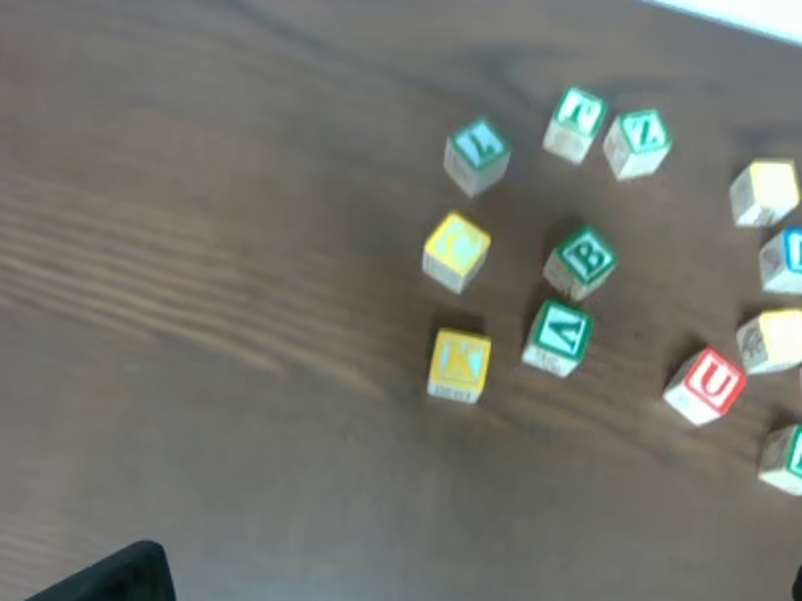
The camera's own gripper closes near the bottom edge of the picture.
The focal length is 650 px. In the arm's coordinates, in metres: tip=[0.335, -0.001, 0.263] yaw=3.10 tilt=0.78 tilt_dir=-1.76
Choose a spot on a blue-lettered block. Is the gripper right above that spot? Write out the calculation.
Blue-lettered block: pixel (797, 258)
Going straight down, the gripper lands at: (401, 568)
Offset right in the picture ≈ 0.237 m
Offset up in the picture ≈ 0.186 m
Picture right, in the arm's axes = (cos(yaw), sin(yaw)) = (cos(3.10), sin(3.10)) = (-0.999, 0.042)
Picture up, in the arm's axes = (-sin(yaw), cos(yaw)) = (-0.042, -0.999)
Move = offset right * picture right + offset up * picture up = 0.237 * (-0.999, 0.042) + 0.186 * (-0.042, -0.999) = (-0.245, -0.176) m
Goal = tip + move = (0.335, -0.001) + (-0.245, -0.176) = (0.090, -0.177) m
Length of the move = sqrt((-0.245)^2 + (-0.176)^2) = 0.302 m
Lined up (within 0.02 m)? 0.302 >= 0.02, so no
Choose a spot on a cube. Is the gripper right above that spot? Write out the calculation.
Cube: pixel (477, 150)
Going straight down, the gripper lands at: (401, 568)
Offset right in the picture ≈ 0.034 m
Offset up in the picture ≈ 0.244 m
Picture right, in the arm's axes = (cos(yaw), sin(yaw)) = (cos(3.10), sin(3.10)) = (-0.999, 0.042)
Picture up, in the arm's axes = (-sin(yaw), cos(yaw)) = (-0.042, -0.999)
Move = offset right * picture right + offset up * picture up = 0.034 * (-0.999, 0.042) + 0.244 * (-0.042, -0.999) = (-0.044, -0.242) m
Goal = tip + move = (0.335, -0.001) + (-0.044, -0.242) = (0.291, -0.243) m
Length of the move = sqrt((-0.044)^2 + (-0.242)^2) = 0.246 m
Lined up (within 0.02 m)? 0.246 >= 0.02, so no
